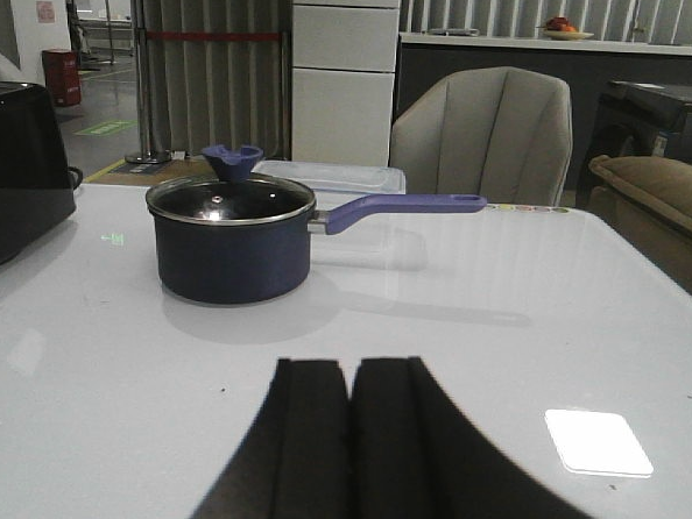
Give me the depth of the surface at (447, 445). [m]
0.088 metres

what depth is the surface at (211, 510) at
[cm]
7.5 centimetres

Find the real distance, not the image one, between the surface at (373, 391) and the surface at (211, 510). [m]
0.038 metres

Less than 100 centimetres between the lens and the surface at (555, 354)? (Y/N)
Y

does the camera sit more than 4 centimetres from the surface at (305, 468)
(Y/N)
Y

